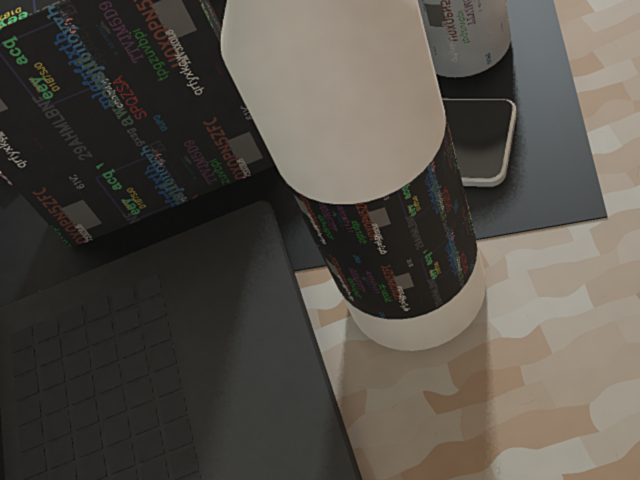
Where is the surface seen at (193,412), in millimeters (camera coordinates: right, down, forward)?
(-77, 106, 564)

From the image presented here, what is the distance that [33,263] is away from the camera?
0.686 metres

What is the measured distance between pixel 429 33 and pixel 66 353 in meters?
0.329

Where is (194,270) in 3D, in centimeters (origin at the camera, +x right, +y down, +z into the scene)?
(-8.5, 2.1, 62.5)

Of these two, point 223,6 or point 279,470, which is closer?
point 279,470

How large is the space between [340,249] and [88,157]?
226 mm

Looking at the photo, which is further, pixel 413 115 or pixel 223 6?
pixel 223 6

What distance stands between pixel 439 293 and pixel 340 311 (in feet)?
0.311

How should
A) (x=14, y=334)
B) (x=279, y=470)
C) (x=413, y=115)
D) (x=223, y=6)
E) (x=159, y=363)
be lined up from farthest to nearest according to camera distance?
(x=223, y=6), (x=14, y=334), (x=159, y=363), (x=279, y=470), (x=413, y=115)

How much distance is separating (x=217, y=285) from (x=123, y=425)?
108 millimetres

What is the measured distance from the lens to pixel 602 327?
0.537m

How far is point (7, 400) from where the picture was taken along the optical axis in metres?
0.608

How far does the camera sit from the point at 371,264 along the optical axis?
0.481 meters

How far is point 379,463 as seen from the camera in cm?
52.8

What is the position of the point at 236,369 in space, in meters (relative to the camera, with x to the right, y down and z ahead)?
(-0.052, 0.080, 0.573)

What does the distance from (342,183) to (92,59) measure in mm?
217

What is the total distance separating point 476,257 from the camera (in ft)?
1.762

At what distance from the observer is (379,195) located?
1.422ft

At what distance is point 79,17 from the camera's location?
534mm

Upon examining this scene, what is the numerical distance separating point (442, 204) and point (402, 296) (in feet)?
0.217

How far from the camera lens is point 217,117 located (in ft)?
2.042

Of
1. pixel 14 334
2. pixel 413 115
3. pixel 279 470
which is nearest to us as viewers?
pixel 413 115

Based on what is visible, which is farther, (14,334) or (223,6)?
(223,6)
